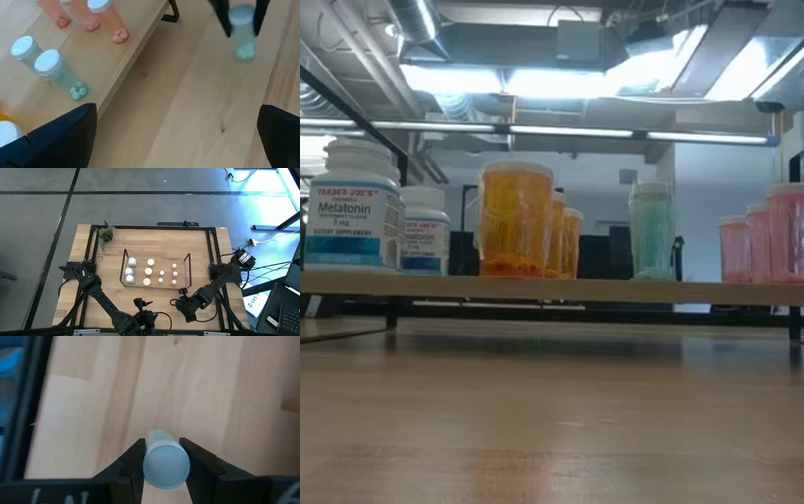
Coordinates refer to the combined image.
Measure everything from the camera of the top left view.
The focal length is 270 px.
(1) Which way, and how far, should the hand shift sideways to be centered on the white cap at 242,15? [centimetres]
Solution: right: 7.8 cm
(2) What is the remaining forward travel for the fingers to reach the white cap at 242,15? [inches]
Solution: about 6.7 in
